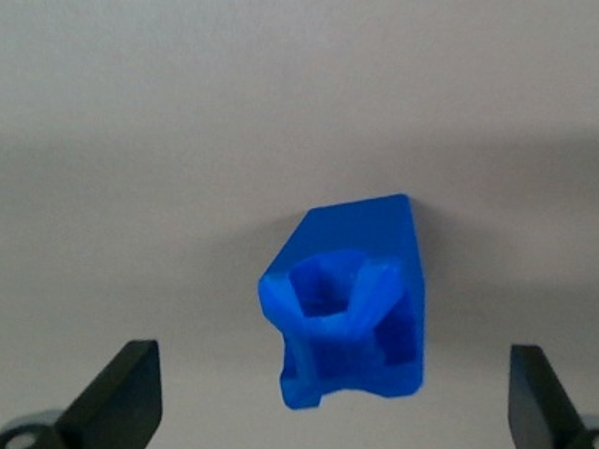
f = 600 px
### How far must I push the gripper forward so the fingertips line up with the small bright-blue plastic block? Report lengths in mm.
38

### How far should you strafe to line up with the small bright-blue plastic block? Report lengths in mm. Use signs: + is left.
3

